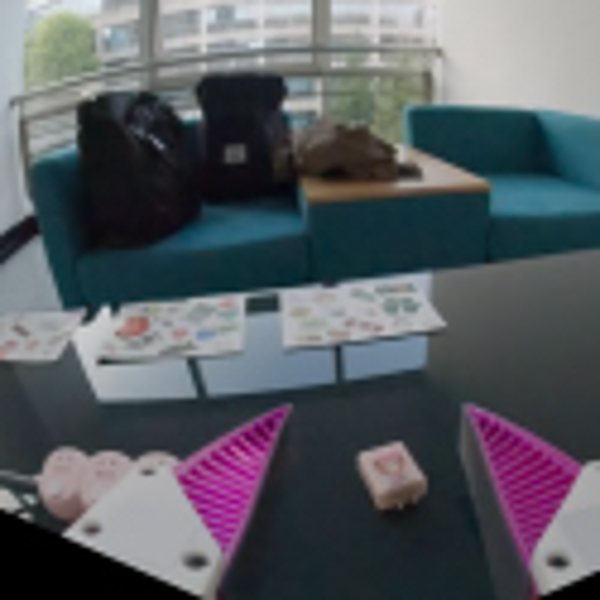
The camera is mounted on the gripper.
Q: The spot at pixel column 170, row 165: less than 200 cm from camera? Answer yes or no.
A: yes
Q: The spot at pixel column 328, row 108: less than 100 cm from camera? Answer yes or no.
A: no
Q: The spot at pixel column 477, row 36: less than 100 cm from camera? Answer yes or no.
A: no
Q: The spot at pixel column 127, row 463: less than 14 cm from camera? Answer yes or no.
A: no
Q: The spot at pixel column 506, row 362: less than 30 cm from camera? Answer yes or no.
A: no
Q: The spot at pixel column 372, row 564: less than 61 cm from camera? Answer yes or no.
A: yes
